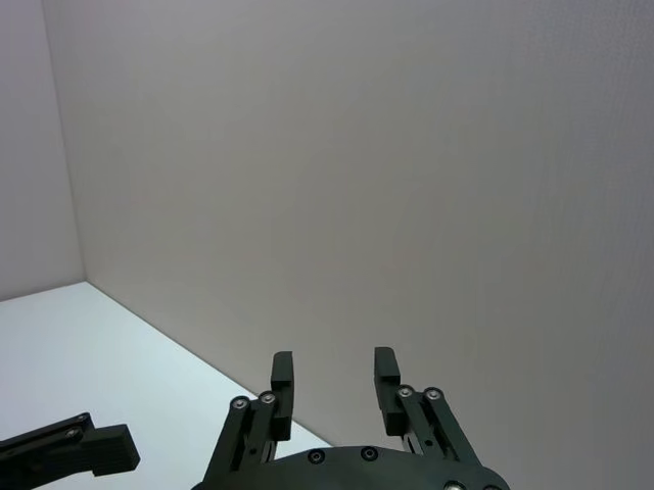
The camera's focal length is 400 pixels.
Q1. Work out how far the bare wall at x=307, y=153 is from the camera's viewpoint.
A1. 35.8 centimetres

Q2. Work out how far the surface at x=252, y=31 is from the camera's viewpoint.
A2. 36.4 centimetres

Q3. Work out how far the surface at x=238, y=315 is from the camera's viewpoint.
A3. 48.6 centimetres

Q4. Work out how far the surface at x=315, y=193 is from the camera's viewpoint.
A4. 36.3 centimetres

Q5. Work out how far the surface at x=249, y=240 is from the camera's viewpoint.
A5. 43.8 centimetres

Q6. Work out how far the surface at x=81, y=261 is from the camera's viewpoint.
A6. 77.4 centimetres

